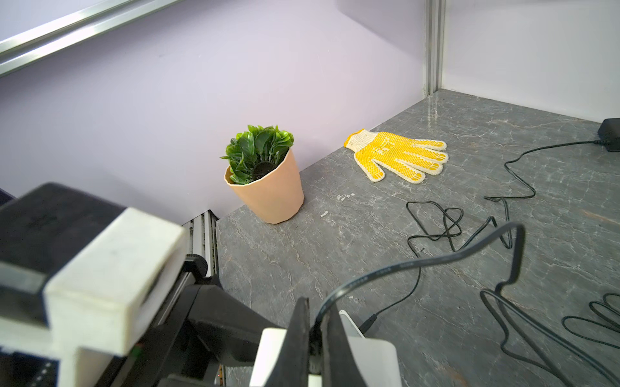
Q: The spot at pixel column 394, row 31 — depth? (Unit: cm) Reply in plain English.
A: Along the camera's viewing axis, the spot at pixel column 394, row 31 is 54.6cm out.
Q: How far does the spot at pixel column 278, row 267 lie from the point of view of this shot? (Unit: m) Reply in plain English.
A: The distance from the camera to the spot at pixel column 278, row 267 is 0.381m.
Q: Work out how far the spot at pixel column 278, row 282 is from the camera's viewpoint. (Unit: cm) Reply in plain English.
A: Looking through the camera, the spot at pixel column 278, row 282 is about 36.0cm away.
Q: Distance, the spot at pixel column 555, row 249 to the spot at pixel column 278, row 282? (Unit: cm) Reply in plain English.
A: From the spot at pixel column 555, row 249 to the spot at pixel column 278, row 282 it is 37.3cm.
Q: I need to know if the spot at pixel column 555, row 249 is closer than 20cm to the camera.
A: no
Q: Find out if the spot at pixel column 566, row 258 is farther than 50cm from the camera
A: no
